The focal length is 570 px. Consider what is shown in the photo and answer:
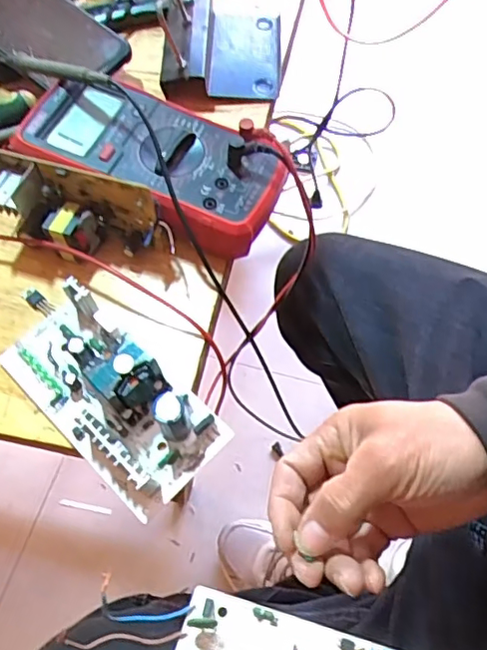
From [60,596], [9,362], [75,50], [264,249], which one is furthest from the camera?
[264,249]

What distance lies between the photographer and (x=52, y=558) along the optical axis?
0.826 m

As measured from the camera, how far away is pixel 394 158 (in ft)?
4.514

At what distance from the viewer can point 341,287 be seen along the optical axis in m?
0.573

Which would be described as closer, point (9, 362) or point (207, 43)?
point (9, 362)

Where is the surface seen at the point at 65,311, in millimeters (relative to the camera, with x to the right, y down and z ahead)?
(-119, -9, 382)

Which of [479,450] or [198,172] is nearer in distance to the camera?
[479,450]

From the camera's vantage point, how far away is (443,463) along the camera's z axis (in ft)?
0.941

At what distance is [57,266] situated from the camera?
1.331ft

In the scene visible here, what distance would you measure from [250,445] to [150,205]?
0.587 metres

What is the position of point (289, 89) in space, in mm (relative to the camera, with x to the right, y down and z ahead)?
(90, -455, 1107)

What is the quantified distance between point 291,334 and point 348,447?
302 millimetres

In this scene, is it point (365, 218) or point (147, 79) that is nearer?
point (147, 79)

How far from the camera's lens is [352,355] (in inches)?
21.90

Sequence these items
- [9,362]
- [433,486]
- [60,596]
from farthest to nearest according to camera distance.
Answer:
[60,596], [9,362], [433,486]

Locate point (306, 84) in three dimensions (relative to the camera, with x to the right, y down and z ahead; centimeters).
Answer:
(12.0, -45.6, 108.6)

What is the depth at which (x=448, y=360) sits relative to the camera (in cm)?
47.6

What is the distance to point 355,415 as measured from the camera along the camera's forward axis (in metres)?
0.321

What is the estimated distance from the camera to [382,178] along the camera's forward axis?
139.4 cm

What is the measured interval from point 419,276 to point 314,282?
0.105m

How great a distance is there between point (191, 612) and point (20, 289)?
0.786 ft

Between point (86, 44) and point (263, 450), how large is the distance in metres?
0.615

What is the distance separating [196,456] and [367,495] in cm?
10.1
